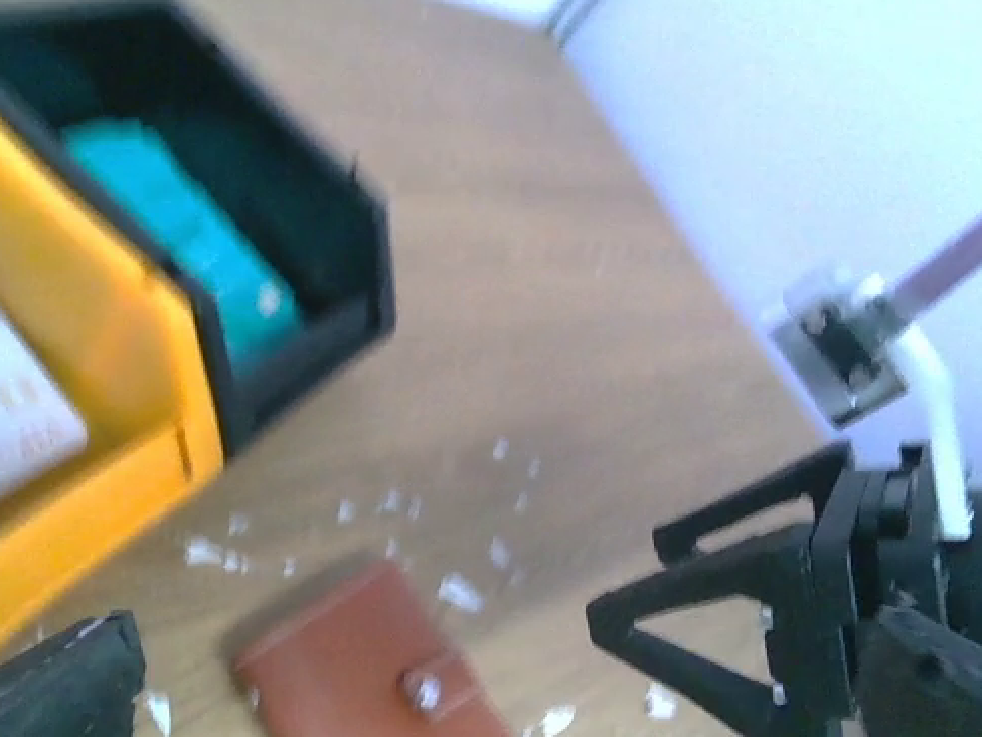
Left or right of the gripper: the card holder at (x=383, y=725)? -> left
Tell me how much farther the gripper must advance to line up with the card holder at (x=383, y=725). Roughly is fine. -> approximately 5 inches
